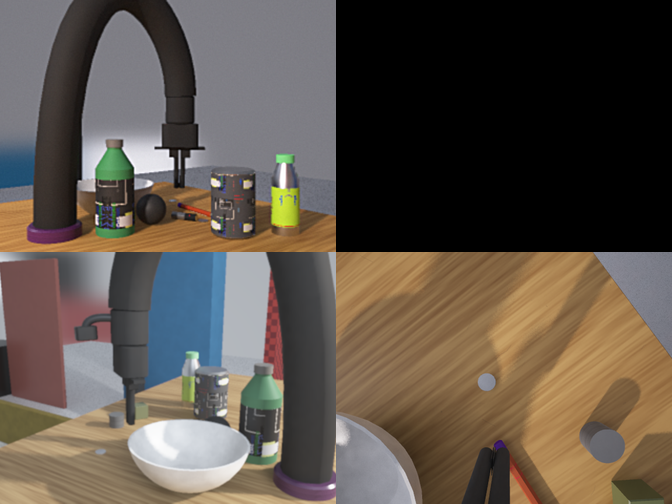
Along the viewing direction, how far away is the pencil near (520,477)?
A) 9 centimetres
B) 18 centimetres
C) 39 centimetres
B

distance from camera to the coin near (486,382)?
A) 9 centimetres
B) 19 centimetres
B

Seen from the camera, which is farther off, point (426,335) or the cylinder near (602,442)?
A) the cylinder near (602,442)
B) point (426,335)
B

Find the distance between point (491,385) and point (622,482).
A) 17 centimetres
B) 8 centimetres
A

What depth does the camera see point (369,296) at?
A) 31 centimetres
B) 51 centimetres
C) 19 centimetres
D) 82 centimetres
C

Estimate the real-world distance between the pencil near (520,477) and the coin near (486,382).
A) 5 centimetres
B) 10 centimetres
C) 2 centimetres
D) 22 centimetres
B

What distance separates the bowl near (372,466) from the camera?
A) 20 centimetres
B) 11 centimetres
A

